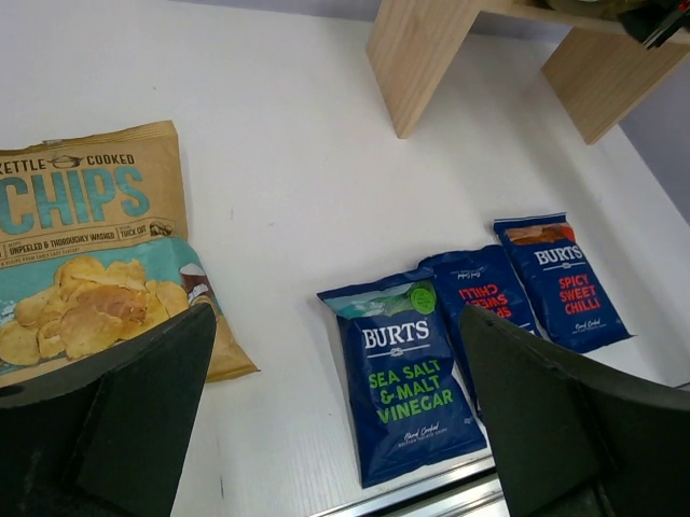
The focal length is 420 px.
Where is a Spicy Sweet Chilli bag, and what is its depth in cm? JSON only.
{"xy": [561, 280], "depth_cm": 53.9}
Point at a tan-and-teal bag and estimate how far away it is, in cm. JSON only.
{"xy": [86, 248], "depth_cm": 33.7}
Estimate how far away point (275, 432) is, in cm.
38.2
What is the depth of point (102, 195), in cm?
35.6
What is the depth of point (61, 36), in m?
0.528
